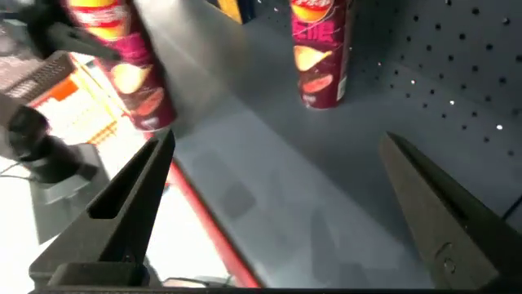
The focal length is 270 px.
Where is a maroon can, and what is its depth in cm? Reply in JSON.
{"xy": [108, 17], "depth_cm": 26.4}
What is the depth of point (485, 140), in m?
0.30
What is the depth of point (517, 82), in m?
0.24
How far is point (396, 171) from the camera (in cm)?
10.7
